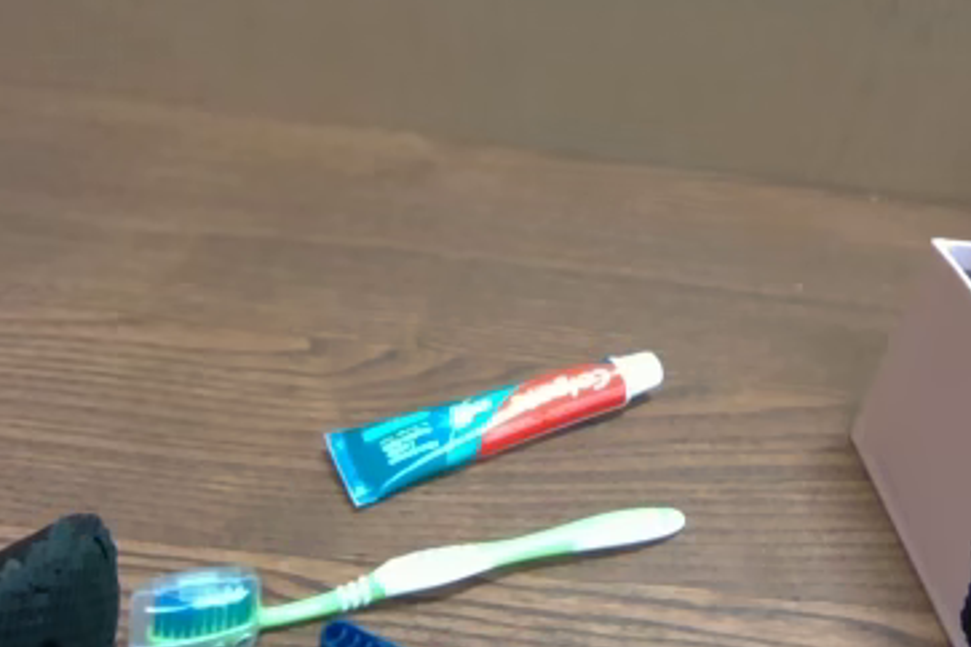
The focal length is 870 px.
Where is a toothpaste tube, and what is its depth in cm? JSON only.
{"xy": [423, 442], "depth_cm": 33.3}
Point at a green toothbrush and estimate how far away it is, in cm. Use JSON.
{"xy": [199, 613], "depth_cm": 24.9}
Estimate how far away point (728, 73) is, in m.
0.591
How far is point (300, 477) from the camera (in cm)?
32.4
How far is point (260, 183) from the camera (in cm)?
52.0
